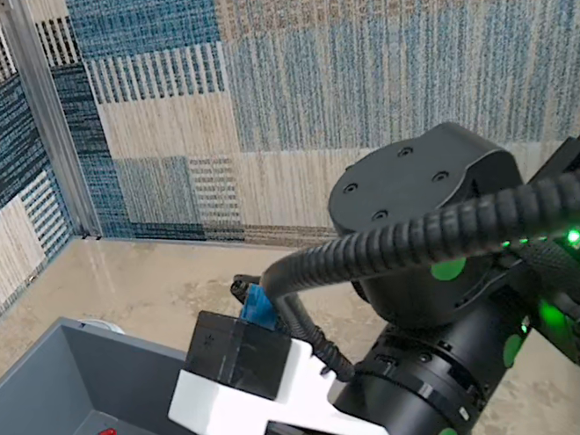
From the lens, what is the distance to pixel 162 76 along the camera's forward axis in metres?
0.81

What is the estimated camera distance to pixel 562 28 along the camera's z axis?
66.7cm

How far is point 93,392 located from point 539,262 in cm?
45.1

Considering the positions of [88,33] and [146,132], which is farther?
[146,132]

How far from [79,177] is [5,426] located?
514 mm

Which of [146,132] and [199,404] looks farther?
[146,132]

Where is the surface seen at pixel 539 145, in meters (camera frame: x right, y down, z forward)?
(0.246, -0.064, 0.725)

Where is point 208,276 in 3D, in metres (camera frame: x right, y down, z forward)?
(-0.112, 0.074, 0.788)

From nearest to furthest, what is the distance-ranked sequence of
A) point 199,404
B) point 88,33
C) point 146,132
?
point 199,404
point 88,33
point 146,132

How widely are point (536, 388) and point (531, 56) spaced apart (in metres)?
0.30

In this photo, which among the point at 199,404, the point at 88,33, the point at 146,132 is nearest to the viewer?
the point at 199,404

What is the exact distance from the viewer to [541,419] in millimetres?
548

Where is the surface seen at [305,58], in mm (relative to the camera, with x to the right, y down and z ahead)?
(7, -169, 744)

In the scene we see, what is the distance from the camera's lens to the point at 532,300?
31.5 cm

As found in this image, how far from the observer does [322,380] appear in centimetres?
25.1

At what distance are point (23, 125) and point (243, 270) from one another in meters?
0.40

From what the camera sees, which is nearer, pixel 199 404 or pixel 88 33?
pixel 199 404

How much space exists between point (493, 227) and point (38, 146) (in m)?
0.86

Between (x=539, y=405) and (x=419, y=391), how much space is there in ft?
1.08

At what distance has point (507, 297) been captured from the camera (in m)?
0.31

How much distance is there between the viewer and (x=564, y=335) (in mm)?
315

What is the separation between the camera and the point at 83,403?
0.58m

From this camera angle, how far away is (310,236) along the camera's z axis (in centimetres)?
86.6
